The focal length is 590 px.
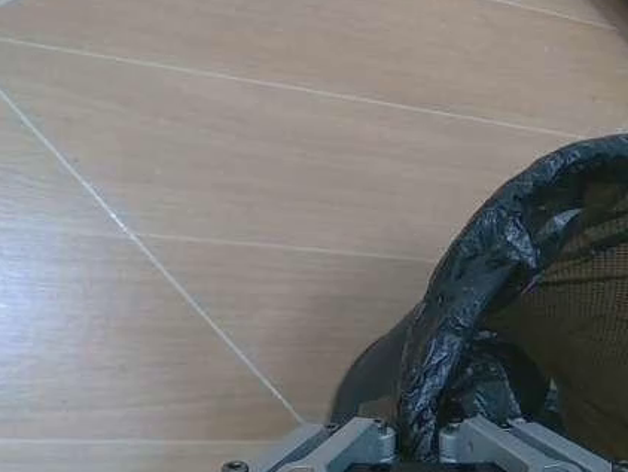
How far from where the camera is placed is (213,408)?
16.13 inches

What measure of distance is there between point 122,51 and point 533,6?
1.316ft

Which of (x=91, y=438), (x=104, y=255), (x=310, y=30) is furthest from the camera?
(x=310, y=30)

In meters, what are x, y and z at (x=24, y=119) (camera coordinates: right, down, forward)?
(-0.206, -0.082, 0.452)

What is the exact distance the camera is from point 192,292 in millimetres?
434

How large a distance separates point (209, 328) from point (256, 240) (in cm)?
7.6

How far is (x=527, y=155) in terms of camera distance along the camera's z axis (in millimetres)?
538

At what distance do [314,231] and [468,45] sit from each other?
0.25 meters

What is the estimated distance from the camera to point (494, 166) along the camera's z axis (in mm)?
526

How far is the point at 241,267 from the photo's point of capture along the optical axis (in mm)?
448

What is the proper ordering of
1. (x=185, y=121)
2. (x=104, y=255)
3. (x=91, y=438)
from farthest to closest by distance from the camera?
(x=185, y=121), (x=104, y=255), (x=91, y=438)

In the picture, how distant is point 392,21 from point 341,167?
163 mm

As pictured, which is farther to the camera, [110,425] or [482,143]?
[482,143]

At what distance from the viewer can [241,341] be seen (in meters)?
0.43

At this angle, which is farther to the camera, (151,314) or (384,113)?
(384,113)

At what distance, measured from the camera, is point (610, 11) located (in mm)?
623

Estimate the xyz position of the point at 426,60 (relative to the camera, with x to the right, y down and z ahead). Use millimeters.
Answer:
(104, -162, 548)

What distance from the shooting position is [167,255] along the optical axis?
0.44 meters

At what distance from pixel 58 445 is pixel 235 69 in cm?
31.0

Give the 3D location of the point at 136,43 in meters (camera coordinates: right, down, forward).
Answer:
(-0.138, -0.150, 0.491)

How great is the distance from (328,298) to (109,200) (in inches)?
6.84

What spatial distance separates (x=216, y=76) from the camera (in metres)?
0.50
